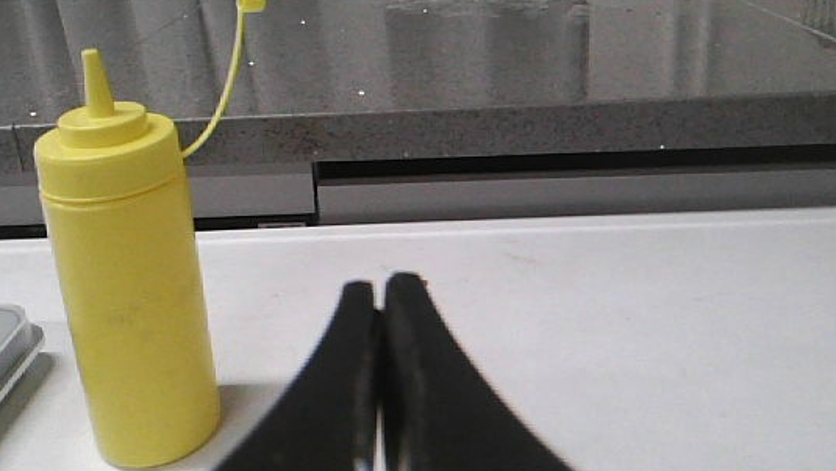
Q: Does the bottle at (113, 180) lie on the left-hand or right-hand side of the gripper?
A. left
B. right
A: A
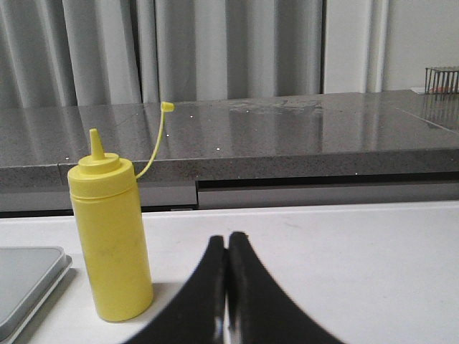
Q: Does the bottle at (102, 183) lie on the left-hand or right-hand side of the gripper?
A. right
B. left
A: B
